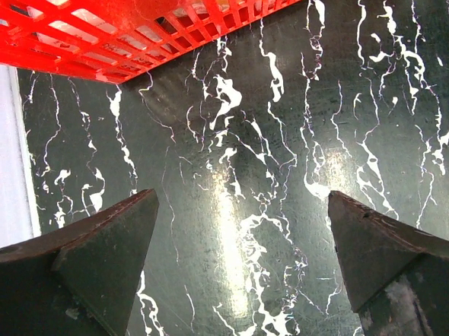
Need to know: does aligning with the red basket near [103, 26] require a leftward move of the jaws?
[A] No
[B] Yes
B
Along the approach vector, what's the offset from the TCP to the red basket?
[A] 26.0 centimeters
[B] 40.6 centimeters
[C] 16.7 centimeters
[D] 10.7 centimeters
D
